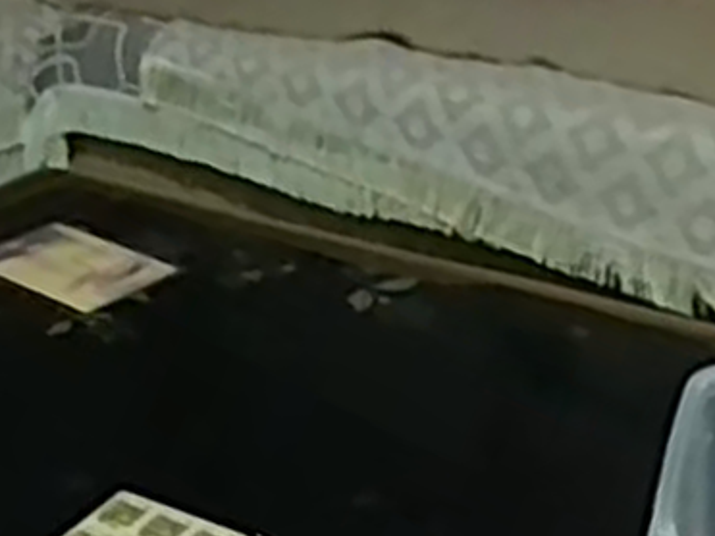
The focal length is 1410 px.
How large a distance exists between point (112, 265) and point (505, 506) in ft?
1.137

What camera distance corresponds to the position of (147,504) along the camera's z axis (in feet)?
2.204

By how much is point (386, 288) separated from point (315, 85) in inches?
24.26

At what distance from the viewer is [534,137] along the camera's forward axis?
54.82 inches

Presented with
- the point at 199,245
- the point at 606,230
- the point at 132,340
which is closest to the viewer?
the point at 132,340

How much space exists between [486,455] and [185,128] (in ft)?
3.063

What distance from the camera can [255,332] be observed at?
2.710 feet

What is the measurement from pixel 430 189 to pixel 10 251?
615 mm

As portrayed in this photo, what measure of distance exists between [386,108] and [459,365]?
68.4 centimetres

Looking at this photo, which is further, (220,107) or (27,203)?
(220,107)

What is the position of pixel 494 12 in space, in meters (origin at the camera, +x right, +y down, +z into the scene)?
(0.154, -0.292, 1.662)

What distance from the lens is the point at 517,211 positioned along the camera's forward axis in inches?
55.74

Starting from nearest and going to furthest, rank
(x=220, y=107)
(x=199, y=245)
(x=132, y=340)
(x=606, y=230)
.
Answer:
(x=132, y=340), (x=199, y=245), (x=606, y=230), (x=220, y=107)

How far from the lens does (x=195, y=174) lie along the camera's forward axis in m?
1.654

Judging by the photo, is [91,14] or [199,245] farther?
[91,14]

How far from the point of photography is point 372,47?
1.497 m

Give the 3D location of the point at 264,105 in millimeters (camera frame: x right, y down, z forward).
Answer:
(-99, -173, 1508)

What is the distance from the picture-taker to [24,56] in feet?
5.325

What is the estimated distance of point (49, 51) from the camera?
1625 millimetres

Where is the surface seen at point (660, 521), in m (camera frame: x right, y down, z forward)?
(0.108, 0.092, 0.525)

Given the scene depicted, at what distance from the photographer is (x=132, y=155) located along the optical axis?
1647 mm

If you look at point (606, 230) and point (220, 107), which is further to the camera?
point (220, 107)

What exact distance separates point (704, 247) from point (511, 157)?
20.3 centimetres
